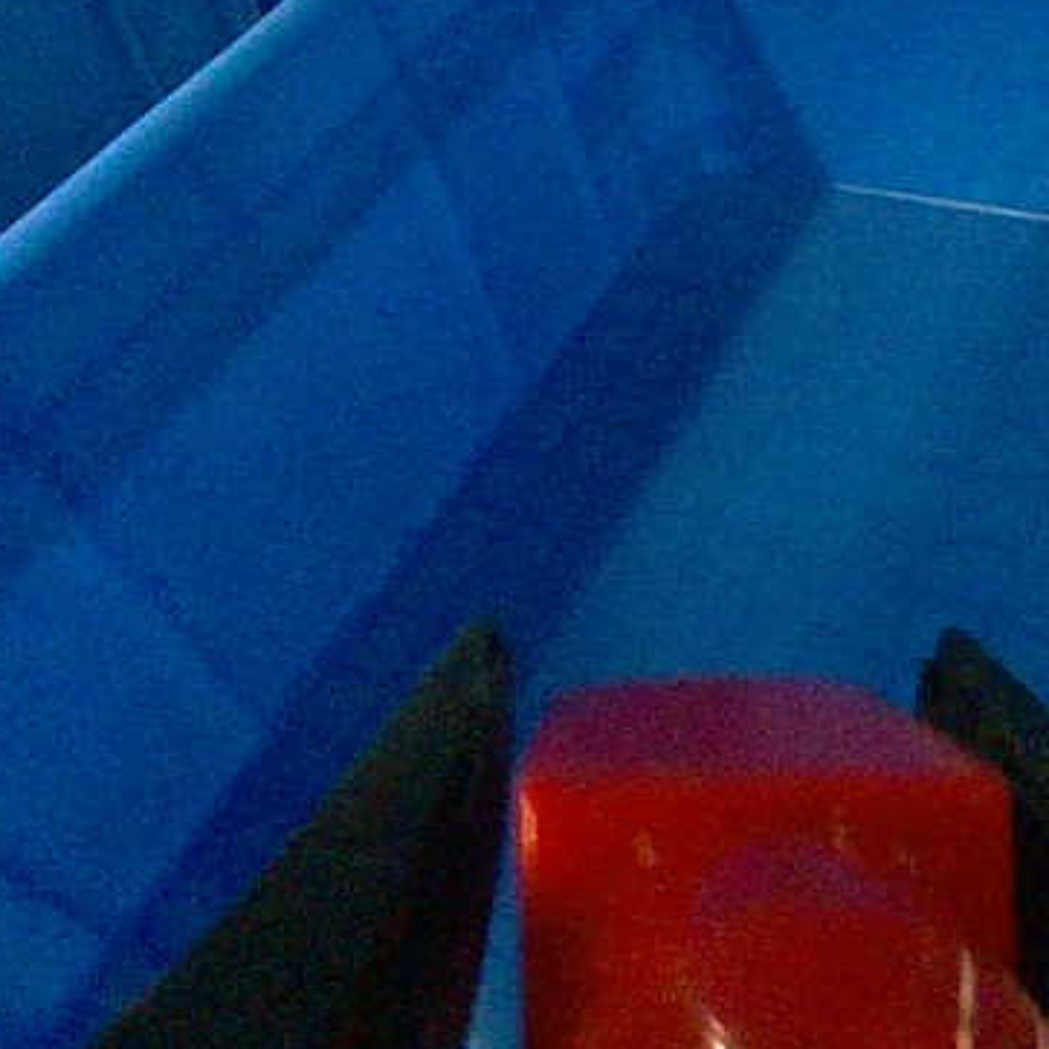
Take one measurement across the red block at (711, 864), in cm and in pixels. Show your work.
Actual size ~ 3.2 cm
Edge pixels: (517, 864), (1012, 864)
Size in pixels = 1012 - 517 = 495 px
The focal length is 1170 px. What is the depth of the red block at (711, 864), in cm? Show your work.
Depth = focal length * actual size / size in pixels = 1170 * 3.2 / 495 = 7.6 cm
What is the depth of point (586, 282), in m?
0.421
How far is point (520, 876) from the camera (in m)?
0.082
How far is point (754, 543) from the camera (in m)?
0.349
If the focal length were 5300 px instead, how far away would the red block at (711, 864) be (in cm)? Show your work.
Depth = focal length * actual size / size in pixels = 5300 * 3.2 / 495 = 34.3 cm
